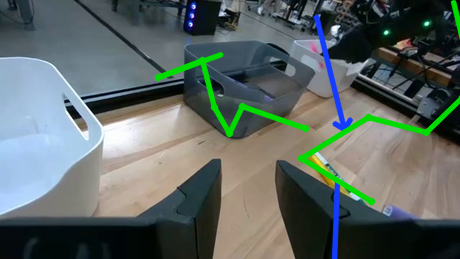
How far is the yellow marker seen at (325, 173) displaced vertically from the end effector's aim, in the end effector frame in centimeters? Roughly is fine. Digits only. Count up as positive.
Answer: -10
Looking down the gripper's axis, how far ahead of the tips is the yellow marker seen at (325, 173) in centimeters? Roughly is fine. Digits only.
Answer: 17
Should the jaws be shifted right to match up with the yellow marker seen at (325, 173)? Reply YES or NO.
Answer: YES
